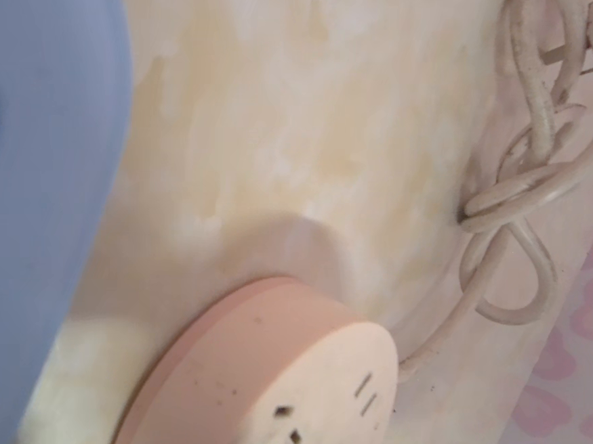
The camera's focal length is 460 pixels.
<question>Which is at a greater distance from the camera, the surface at (262, 11) or the surface at (333, 31)? Reply in plain English.</question>
<answer>The surface at (333, 31) is further.</answer>
<question>From where this photo was taken, how far away is the surface at (549, 410)? Measure in cm. A rough figure will do. Reply in plain English.</question>
<answer>Around 62 centimetres.</answer>
<question>Could you estimate how far the surface at (144, 272) is from the camera? Measure in cm. A rough figure will do. Reply in plain English.</question>
<answer>Maybe 10 centimetres.</answer>
<question>Is the surface at (83, 420) farther from the camera than the surface at (382, 272), or is it the other way around? Reply in plain English.</question>
<answer>The surface at (382, 272) is the more distant one.</answer>
